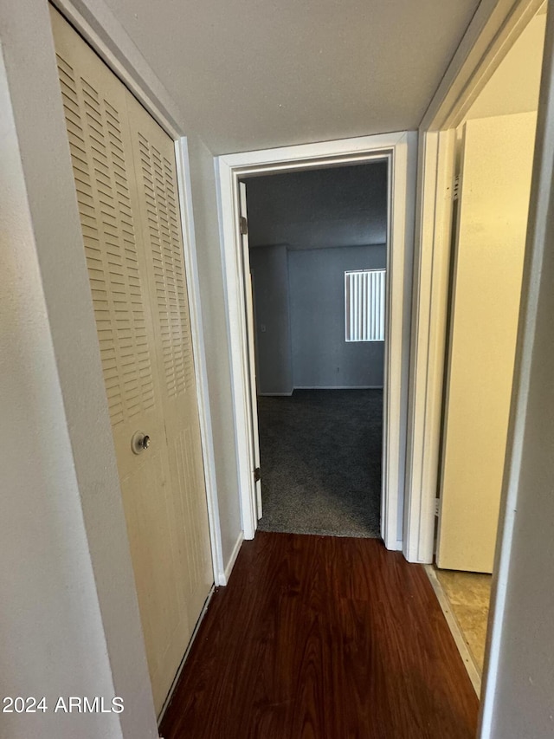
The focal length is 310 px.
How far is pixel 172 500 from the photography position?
45.1 inches

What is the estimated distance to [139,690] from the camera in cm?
79

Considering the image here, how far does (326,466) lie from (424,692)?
1.62 metres

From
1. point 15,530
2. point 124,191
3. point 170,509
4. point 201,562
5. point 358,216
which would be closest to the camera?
point 15,530

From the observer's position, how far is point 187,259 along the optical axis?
4.21ft

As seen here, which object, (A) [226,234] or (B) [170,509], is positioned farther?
(A) [226,234]

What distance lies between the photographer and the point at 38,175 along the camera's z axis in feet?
1.80

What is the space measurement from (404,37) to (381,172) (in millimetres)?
1531

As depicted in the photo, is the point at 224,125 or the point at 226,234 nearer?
the point at 224,125

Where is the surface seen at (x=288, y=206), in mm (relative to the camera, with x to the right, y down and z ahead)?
(111, -1549, 2957)

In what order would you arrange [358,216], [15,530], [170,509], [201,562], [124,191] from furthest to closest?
1. [358,216]
2. [201,562]
3. [170,509]
4. [124,191]
5. [15,530]

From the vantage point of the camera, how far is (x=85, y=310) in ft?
2.12

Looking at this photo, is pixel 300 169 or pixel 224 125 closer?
pixel 224 125

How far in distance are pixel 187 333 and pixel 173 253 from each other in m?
0.32

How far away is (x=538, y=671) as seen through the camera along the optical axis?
2.13 feet

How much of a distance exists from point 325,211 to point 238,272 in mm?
1941

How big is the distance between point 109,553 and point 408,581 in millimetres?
1462

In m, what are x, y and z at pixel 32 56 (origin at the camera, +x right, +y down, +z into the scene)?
(-0.43, -0.55, 0.55)

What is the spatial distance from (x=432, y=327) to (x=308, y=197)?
6.26 feet

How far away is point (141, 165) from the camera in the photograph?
101cm

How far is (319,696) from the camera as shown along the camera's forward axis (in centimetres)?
108

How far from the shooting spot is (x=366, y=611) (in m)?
1.39

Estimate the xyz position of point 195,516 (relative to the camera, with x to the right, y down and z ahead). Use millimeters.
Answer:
(-350, 630, 1329)
